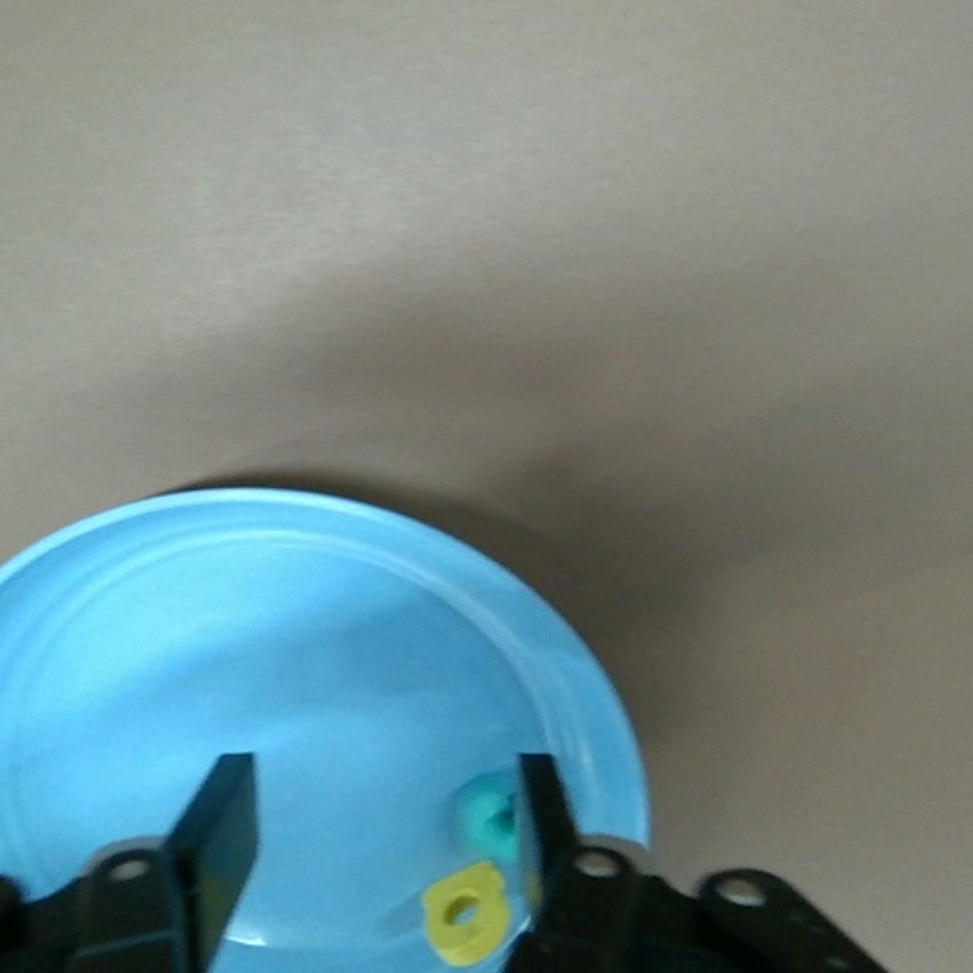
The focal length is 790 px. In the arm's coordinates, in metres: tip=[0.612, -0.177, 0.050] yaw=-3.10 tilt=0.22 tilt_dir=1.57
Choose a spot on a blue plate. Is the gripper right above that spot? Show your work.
Blue plate: at (317, 633)
Where the gripper would land: (397, 668)
Gap right in the image ≈ -0.021 m
Gap up in the image ≈ 0.010 m
Image right, in the arm's axes = (cos(yaw), sin(yaw)) = (cos(-3.10), sin(-3.10)) = (-0.999, -0.042)
Image up, in the arm's axes = (-sin(yaw), cos(yaw)) = (0.042, -0.999)
Move = gap right * image right + gap up * image up = -0.021 * (-0.999, -0.042) + 0.010 * (0.042, -0.999) = (0.021, -0.009) m
New position = tip + move = (0.612, -0.177) + (0.021, -0.009) = (0.633, -0.186) m
Length of the move = sqrt(0.021^2 + (-0.009)^2) = 0.023 m
Lined up (within 0.02 m)? 0.023 >= 0.02, so no
